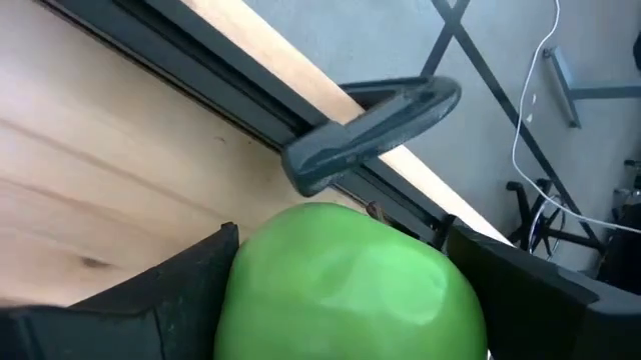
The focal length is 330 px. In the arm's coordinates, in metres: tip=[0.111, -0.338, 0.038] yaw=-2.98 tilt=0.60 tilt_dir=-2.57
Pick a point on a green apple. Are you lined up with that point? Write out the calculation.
Green apple: at (350, 285)
Where the gripper would land, going straight down: (349, 236)
Error right in the picture ≈ -0.021 m
Error up in the picture ≈ -0.001 m
Picture right, in the arm's axes = (cos(yaw), sin(yaw)) = (cos(-2.98), sin(-2.98)) = (-0.987, -0.161)
Picture up, in the arm's axes = (-sin(yaw), cos(yaw)) = (0.161, -0.987)
Move = error right × picture right + error up × picture up = -0.021 × (-0.987, -0.161) + (-0.001) × (0.161, -0.987) = (0.021, 0.004) m
Goal = tip + move = (0.111, -0.338) + (0.021, 0.004) = (0.132, -0.334) m
Distance to move = √(0.021² + 0.004²) = 0.021 m
Lined up (within 0.02 m)? 0.021 ≥ 0.02, so no
